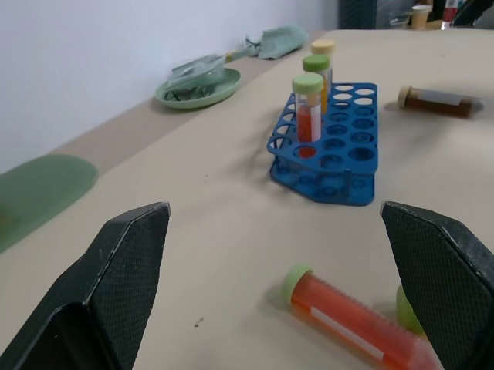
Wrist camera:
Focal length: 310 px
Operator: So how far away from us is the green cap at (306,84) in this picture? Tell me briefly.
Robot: The distance from the camera to the green cap at (306,84) is 32.4 cm.
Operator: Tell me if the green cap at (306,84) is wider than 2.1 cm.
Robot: Yes.
